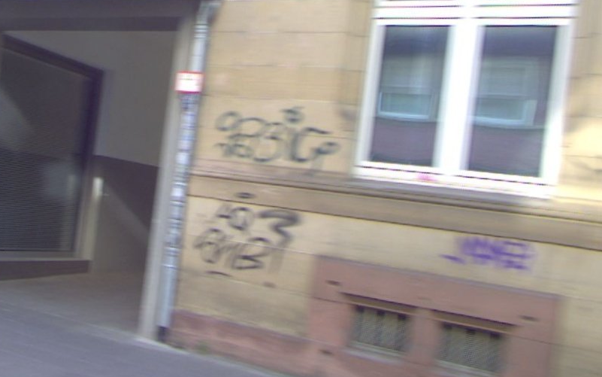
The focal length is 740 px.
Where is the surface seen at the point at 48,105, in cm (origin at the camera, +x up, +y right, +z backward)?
(166, -517, -1463)

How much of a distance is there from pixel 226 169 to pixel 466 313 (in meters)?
2.40

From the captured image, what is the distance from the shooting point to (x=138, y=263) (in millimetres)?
12160

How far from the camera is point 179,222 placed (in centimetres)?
708

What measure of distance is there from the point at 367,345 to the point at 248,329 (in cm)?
103

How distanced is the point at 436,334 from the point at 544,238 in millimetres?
1084

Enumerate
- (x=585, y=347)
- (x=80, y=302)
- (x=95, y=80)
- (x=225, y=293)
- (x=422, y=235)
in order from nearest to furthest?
(x=585, y=347) < (x=422, y=235) < (x=225, y=293) < (x=80, y=302) < (x=95, y=80)

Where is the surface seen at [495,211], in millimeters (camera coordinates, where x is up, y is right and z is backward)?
(-170, 1463, -6186)

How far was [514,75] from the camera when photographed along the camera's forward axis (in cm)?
697

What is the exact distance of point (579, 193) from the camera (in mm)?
6077

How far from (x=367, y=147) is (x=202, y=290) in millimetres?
1967

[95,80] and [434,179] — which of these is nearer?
[434,179]

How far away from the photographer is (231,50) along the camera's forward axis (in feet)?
23.3

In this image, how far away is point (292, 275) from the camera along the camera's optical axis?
6659 mm

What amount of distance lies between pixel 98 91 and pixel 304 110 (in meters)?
5.26

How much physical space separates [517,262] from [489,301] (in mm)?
349

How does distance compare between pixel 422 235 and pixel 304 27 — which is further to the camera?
pixel 304 27

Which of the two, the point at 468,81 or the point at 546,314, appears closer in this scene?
the point at 546,314

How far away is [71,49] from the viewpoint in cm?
995

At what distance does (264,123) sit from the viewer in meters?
6.93

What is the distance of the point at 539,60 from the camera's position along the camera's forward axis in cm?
686

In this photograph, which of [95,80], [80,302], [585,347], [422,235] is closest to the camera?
[585,347]

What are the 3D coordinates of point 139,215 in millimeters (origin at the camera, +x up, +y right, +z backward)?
(-431, -2668, -12057)
